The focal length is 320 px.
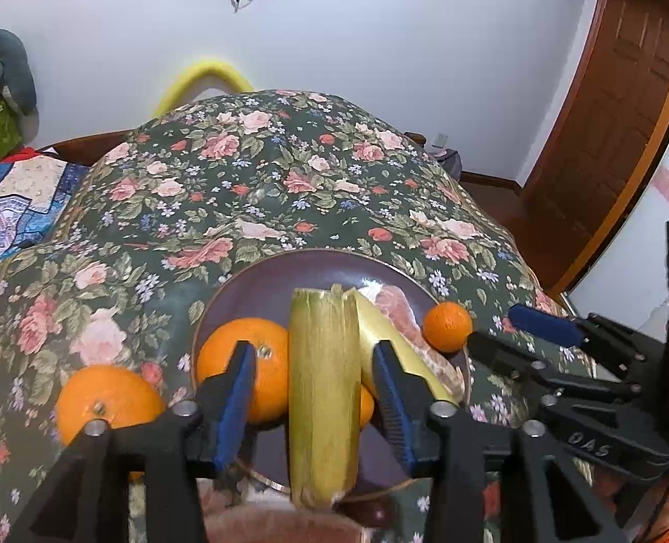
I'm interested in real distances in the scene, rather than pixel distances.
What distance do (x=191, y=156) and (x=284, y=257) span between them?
30.9cm

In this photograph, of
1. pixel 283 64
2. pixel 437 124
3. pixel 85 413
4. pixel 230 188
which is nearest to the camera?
pixel 85 413

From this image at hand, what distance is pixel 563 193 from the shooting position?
1.638 metres

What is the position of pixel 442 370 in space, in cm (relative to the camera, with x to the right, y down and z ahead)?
(7.5, 6.8, 20.0)

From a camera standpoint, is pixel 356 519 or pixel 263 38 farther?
pixel 263 38

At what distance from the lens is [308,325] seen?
0.482ft

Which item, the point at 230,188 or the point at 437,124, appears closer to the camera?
the point at 230,188

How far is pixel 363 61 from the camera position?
3.947 feet

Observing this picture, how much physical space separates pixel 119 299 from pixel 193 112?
42.6 cm

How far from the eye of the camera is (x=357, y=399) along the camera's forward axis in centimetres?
14.3

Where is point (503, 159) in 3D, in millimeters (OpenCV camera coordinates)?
(1195, -772, 1880)

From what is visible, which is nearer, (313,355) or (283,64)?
(313,355)

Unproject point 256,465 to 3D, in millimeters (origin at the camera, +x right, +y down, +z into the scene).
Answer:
(-41, 106, 145)

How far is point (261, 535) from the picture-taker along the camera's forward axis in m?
0.110

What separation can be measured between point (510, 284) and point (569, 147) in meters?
1.969

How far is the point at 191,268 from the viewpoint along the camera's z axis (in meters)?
0.239

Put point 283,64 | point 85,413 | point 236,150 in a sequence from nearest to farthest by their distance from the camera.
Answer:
point 85,413, point 236,150, point 283,64

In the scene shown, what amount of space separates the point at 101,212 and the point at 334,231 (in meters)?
0.309

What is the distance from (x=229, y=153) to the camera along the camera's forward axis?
0.447 m

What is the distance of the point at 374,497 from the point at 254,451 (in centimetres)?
7.3

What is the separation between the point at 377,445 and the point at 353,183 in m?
0.375

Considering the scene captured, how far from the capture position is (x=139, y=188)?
360 mm

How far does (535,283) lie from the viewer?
353mm
